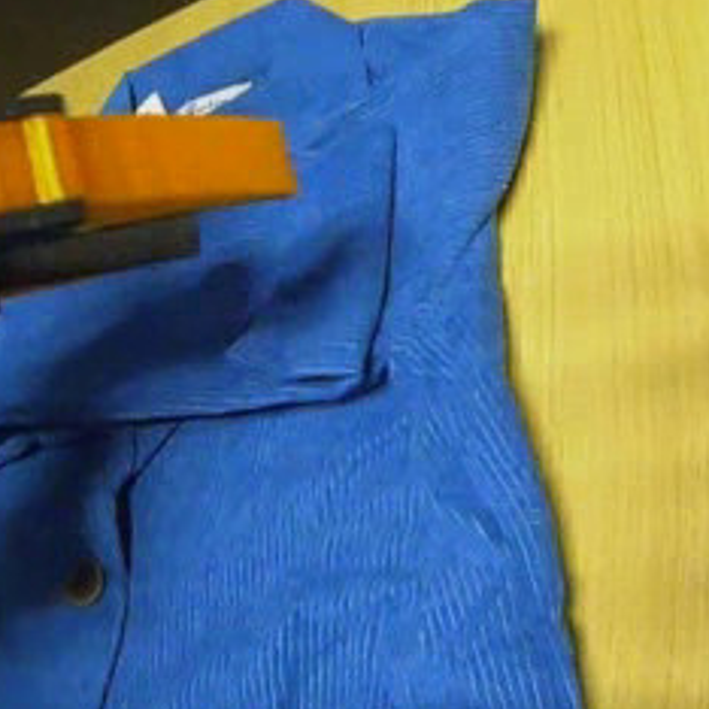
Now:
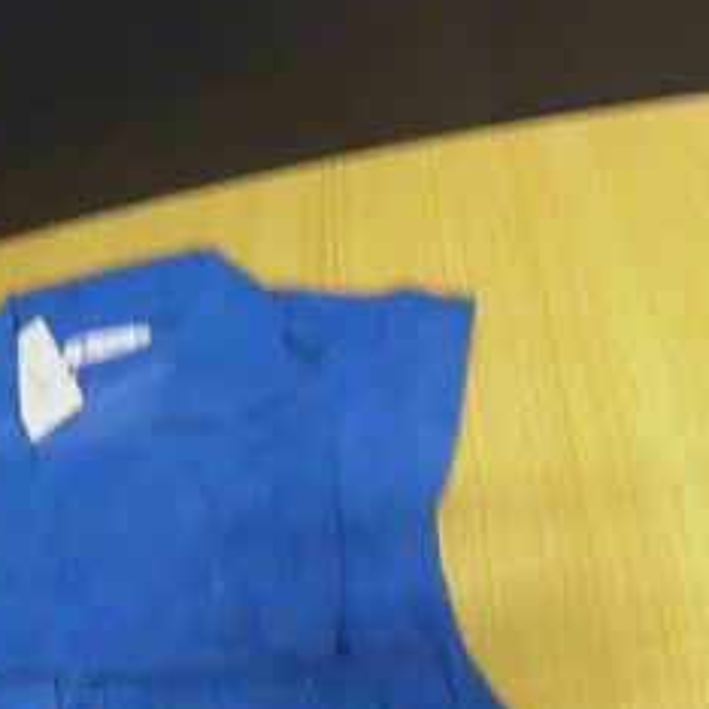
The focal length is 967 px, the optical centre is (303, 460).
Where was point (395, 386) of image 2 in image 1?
[451, 94]
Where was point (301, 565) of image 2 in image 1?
[350, 287]
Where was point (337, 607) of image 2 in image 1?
[379, 328]
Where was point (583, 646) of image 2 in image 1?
[646, 364]
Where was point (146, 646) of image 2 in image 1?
[218, 391]
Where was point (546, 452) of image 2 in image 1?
[626, 155]
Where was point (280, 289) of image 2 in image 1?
[365, 22]
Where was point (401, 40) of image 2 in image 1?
out of view
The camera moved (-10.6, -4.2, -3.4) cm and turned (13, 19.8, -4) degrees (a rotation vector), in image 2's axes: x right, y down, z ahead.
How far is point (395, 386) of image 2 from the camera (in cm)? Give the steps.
Match in image 1: (451, 94)
Lens distortion: too large to triangulate
Depth by eye ≈ 45.1 cm
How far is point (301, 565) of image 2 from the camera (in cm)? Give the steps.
Match in image 1: (350, 287)
Lens distortion: too large to triangulate
Depth by eye ≈ 40.8 cm
